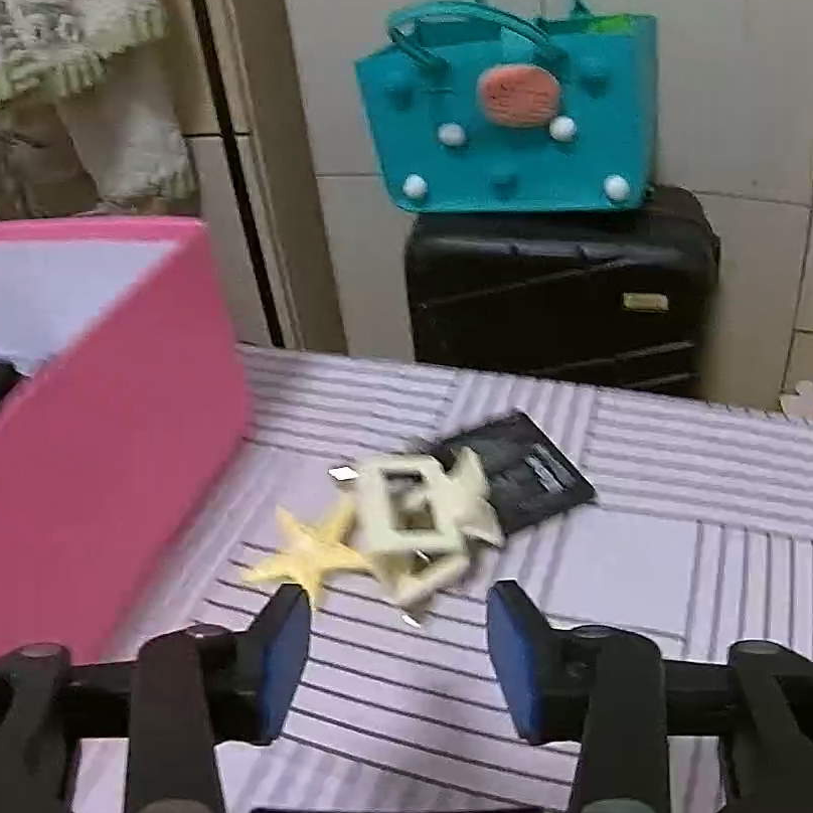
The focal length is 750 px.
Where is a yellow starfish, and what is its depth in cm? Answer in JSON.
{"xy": [312, 551], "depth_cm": 29.7}
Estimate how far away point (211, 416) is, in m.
0.336
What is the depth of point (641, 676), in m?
0.084
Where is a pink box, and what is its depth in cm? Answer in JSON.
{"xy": [43, 528], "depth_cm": 23.9}
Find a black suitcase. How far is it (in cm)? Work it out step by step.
Position in the image: (568, 297)
Endpoints: (406, 256), (712, 296)
Size in the image = sqrt((712 - 406)^2 + (296 - 256)^2) = 309 px
Physical size ≈ 35.2 cm
Depth = focal length * physical size / size in the image = 750 * 35.2 / 309 = 85.4 cm
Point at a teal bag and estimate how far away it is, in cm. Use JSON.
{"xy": [491, 111], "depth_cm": 72.3}
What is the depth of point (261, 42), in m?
1.095
